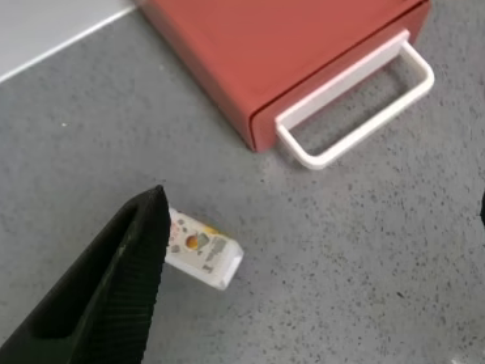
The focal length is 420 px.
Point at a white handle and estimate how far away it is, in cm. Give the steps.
Pixel: (396, 46)
Opposite edges: (337, 74), (375, 130)
Apparent size = √((375 − 337)² + (130 − 74)²) = 68 px
True size ≈ 5.8 cm
Depth = focal length × true size ÷ apparent size = 420 × 5.8 ÷ 68 = 35.8 cm
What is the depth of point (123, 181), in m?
0.40
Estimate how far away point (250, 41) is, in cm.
35.6
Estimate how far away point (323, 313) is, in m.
0.37
